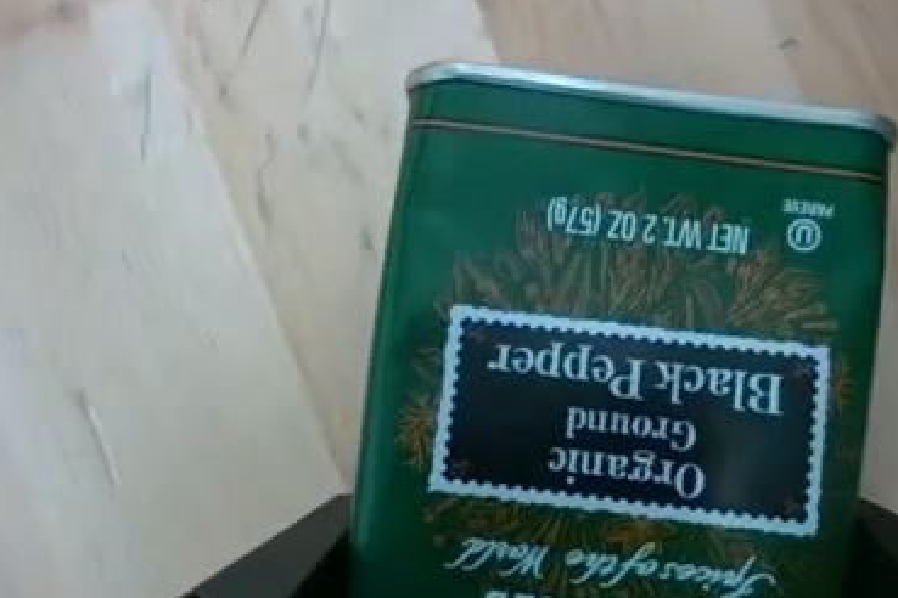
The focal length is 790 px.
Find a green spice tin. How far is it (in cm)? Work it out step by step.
Pixel: (629, 302)
Edge pixels: (365, 424), (857, 472)
Span in pixels = sqrt((857 - 365)^2 + (472 - 424)^2) = 494 px
True span: about 5.5 cm
Depth = focal length * true span / span in pixels = 790 * 5.5 / 494 = 8.8 cm
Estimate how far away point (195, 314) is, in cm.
11.5
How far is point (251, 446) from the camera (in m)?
0.114
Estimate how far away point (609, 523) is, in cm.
8.6
